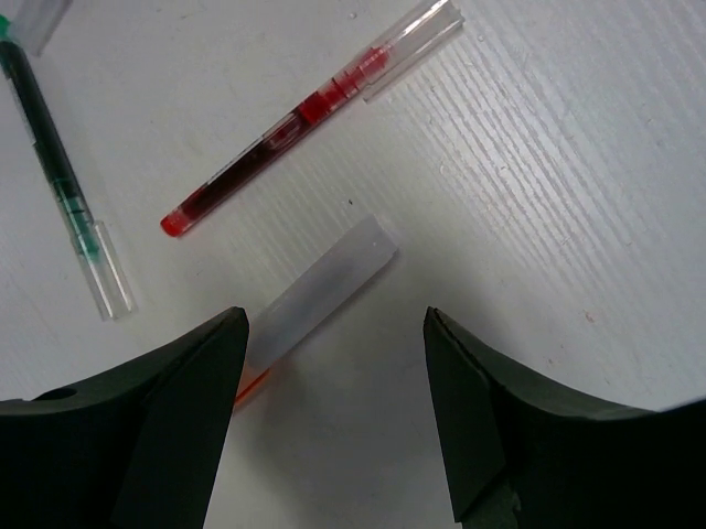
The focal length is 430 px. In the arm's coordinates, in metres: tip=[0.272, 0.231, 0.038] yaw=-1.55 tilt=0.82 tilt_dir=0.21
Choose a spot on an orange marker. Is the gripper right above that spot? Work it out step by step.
Orange marker: at (314, 298)
Spot straight below the gripper: (350, 307)
Gap right in the image ~ -0.014 m
Gap up in the image ~ 0.003 m
Image right, in the arm's axes = (cos(yaw), sin(yaw)) = (cos(-1.55), sin(-1.55)) = (0.021, -1.000)
Image up, in the arm's axes = (-sin(yaw), cos(yaw)) = (1.000, 0.021)
Move = gap right * image right + gap up * image up = -0.014 * (0.021, -1.000) + 0.003 * (1.000, 0.021) = (0.003, 0.014) m
Goal = tip + move = (0.272, 0.231) + (0.003, 0.014) = (0.275, 0.245) m
Length of the move = sqrt(0.003**2 + 0.014**2) = 0.014 m
Lined up (within 0.02 m)? 0.014 < 0.02, so yes
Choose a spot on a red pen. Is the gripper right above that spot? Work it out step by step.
Red pen: at (298, 121)
Spot straight below the gripper: (350, 307)
Gap right in the image ~ -0.019 m
Gap up in the image ~ 0.071 m
Image right, in the arm's axes = (cos(yaw), sin(yaw)) = (cos(-1.55), sin(-1.55)) = (0.021, -1.000)
Image up, in the arm's axes = (-sin(yaw), cos(yaw)) = (1.000, 0.021)
Move = gap right * image right + gap up * image up = -0.019 * (0.021, -1.000) + 0.071 * (1.000, 0.021) = (0.071, 0.020) m
Goal = tip + move = (0.272, 0.231) + (0.071, 0.020) = (0.343, 0.251) m
Length of the move = sqrt(0.071**2 + 0.020**2) = 0.074 m
Lined up (within 0.02 m)? 0.074 >= 0.02, so no
